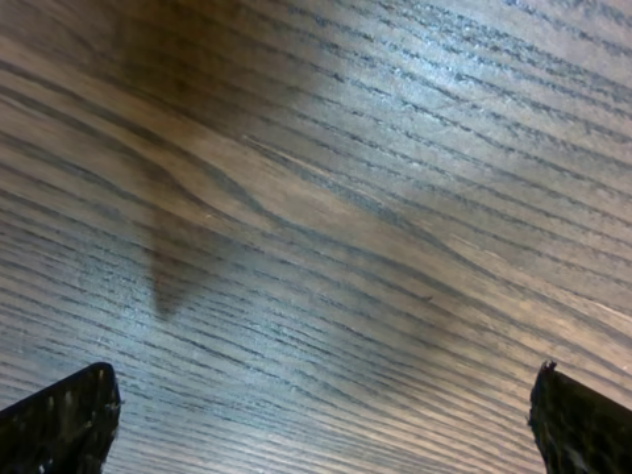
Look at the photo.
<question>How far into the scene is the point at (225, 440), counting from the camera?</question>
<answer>5.3 inches</answer>
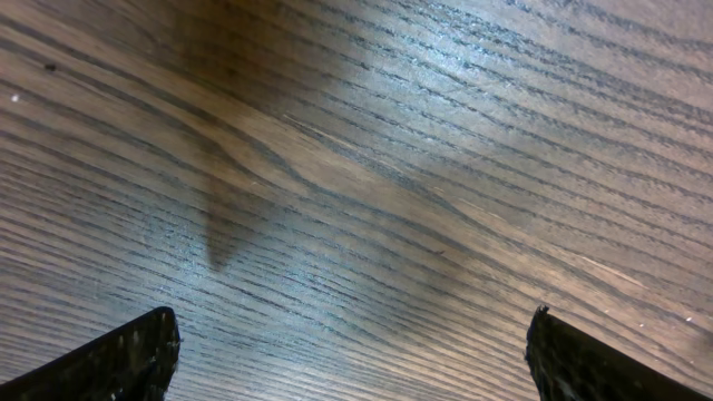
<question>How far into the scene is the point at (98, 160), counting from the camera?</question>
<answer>3.9 inches</answer>
